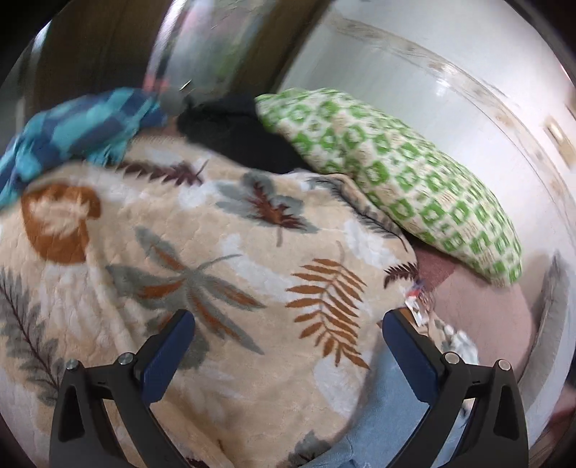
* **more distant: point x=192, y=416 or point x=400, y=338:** point x=192, y=416
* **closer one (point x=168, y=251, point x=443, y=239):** point x=168, y=251
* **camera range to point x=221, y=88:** 68.6 cm
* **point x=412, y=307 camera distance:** 35.2 cm
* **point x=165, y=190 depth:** 25.3 cm
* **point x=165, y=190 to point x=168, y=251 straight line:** 9.8 cm
